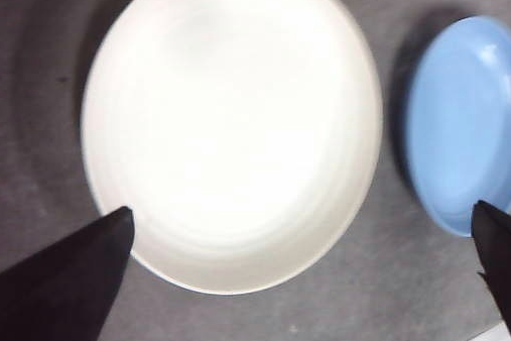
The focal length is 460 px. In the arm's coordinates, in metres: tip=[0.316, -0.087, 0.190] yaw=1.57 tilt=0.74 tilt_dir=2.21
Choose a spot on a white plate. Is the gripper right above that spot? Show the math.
White plate: at (232, 121)
Going straight down, the gripper lands at: (131, 174)
Offset right in the image ≈ 0.062 m
Offset up in the image ≈ 0.030 m
Image right, in the arm's axes = (cos(yaw), sin(yaw)) = (cos(1.57), sin(1.57)) = (0.001, 1.000)
Image up, in the arm's axes = (-sin(yaw), cos(yaw)) = (-1.000, 0.001)
Move = offset right × image right + offset up × image up = 0.062 × (0.001, 1.000) + 0.030 × (-1.000, 0.001) = (-0.030, 0.062) m
Target = tip + move = (0.316, -0.087) + (-0.030, 0.062) = (0.286, -0.025) m
Distance to move = √((-0.030)² + 0.062²) = 0.069 m
Lined up (within 0.02 m)? 0.069 ≥ 0.02, so no
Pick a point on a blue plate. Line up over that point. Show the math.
Blue plate: at (471, 121)
Going straight down, the gripper lands at: (131, 174)
Offset right in the image ≈ 0.316 m
Offset up in the image ≈ 0.031 m
Image right, in the arm's axes = (cos(yaw), sin(yaw)) = (cos(1.57), sin(1.57)) = (0.001, 1.000)
Image up, in the arm's axes = (-sin(yaw), cos(yaw)) = (-1.000, 0.001)
Move = offset right × image right + offset up × image up = 0.316 × (0.001, 1.000) + 0.031 × (-1.000, 0.001) = (-0.031, 0.316) m
Target = tip + move = (0.316, -0.087) + (-0.031, 0.316) = (0.285, 0.229) m
Distance to move = √((-0.031)² + 0.316²) = 0.318 m
Already lined up (within 0.02 m)? 0.318 ≥ 0.02, so no
